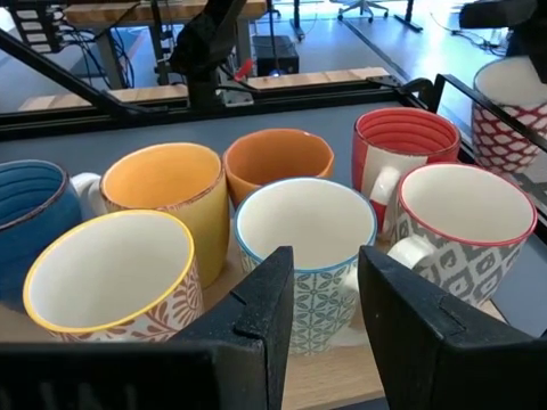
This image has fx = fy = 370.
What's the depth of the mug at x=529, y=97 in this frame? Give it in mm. It's 354 millimetres away.
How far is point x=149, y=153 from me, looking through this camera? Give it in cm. Maybe 29.8 centimetres.
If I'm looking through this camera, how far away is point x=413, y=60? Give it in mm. Looks like 2987 millimetres.
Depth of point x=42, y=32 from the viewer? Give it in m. Depth: 1.505 metres.
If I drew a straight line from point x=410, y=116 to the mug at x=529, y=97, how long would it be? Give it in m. I get 0.137 metres.
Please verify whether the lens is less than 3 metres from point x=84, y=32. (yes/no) Yes.
